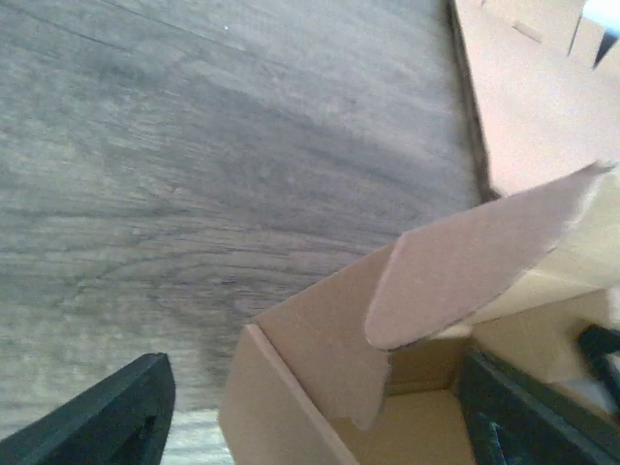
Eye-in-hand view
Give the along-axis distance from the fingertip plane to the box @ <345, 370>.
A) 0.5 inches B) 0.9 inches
A
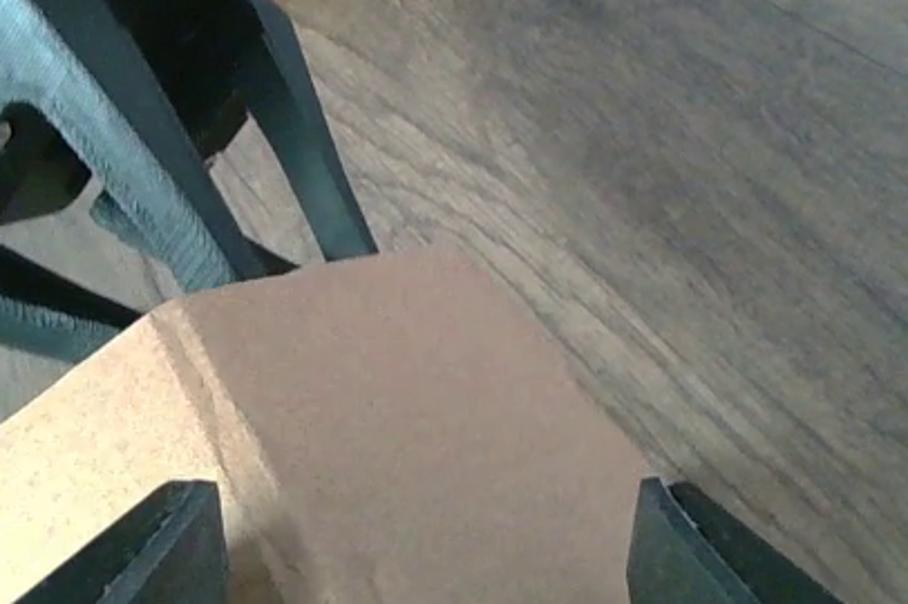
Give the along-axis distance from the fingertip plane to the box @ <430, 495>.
0.4 inches
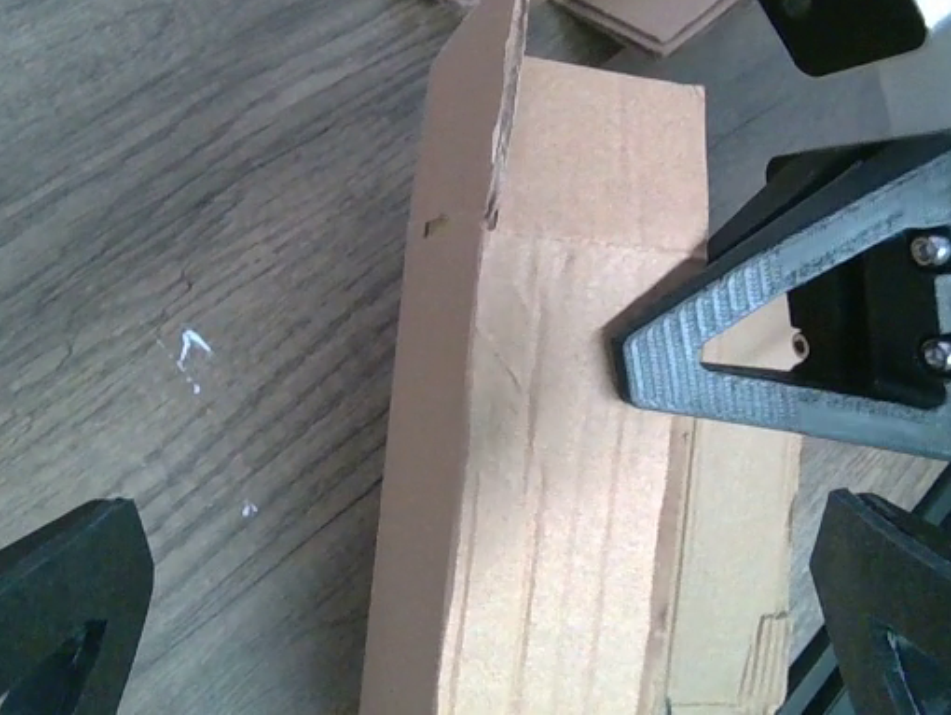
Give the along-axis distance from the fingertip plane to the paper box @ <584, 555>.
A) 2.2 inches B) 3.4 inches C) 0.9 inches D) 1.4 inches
D
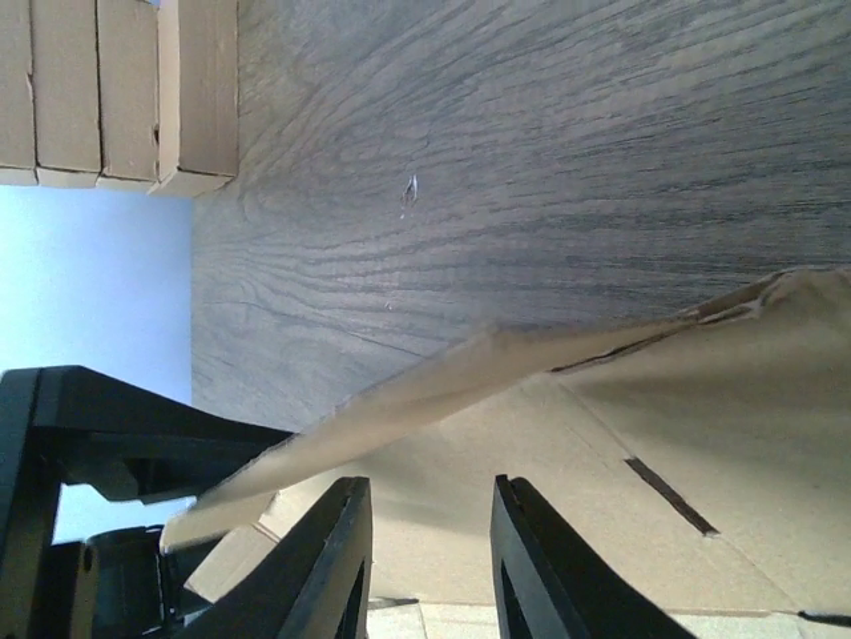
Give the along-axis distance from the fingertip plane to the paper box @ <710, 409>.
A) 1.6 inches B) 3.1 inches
A
